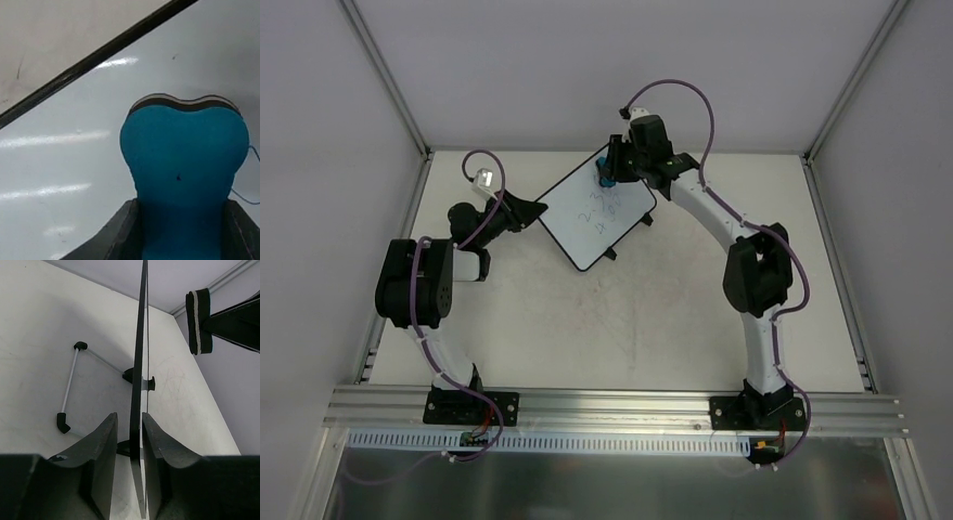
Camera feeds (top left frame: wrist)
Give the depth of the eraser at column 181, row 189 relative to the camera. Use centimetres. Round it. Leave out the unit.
14

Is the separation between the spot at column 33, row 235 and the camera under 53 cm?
yep

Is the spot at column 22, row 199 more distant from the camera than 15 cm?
yep

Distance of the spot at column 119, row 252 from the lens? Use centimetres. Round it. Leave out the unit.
10

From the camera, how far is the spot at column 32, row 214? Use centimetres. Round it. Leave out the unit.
25

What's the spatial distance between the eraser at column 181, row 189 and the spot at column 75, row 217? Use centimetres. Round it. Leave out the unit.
12

